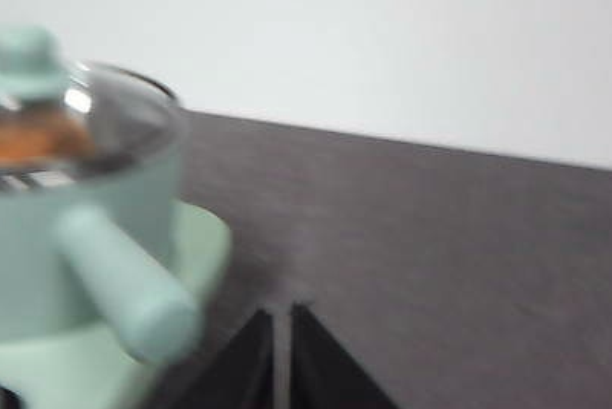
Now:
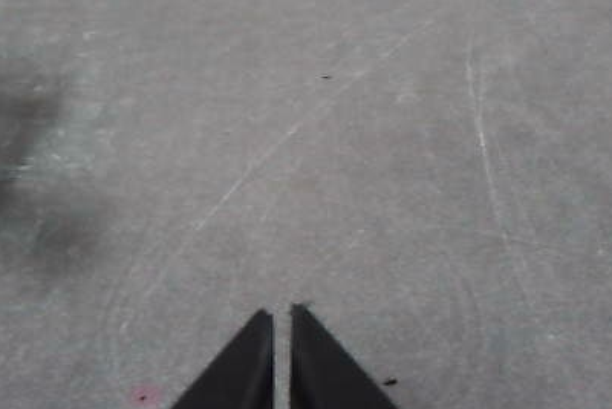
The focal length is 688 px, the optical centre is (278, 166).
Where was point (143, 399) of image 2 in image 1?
out of view
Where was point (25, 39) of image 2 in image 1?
[257, 202]
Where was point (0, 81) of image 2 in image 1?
[231, 241]
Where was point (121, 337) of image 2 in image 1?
out of view
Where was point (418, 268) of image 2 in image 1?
out of view
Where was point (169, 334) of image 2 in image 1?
out of view
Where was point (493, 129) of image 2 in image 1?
out of view
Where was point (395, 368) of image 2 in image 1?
out of view
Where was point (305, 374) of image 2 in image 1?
on the gripper
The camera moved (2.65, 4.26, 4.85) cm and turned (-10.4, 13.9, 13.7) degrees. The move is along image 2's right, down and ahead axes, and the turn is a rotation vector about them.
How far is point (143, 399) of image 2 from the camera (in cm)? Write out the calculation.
Match in image 1: out of view, so can't triangulate
Depth ≈ 24.8 cm
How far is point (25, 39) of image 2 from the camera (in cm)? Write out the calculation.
Match in image 1: (257, 202)
Lens distortion: small
Without the rotation = (257, 202) rotated by (10.4, -13.9, -13.7) degrees = (80, 101)
Disparity in y = 101 - 39 = 62 px
Pixels from centre = 101 - 166 = -65 px
Depth = (focal length × move down - pixels from centre × move ahead) / disparity = (688 × 4.26 - (-65) × 4.85) / 62 = (2930.88 - (-315.25)) / 62 = 3246.13 / 62 = 52.4 cm
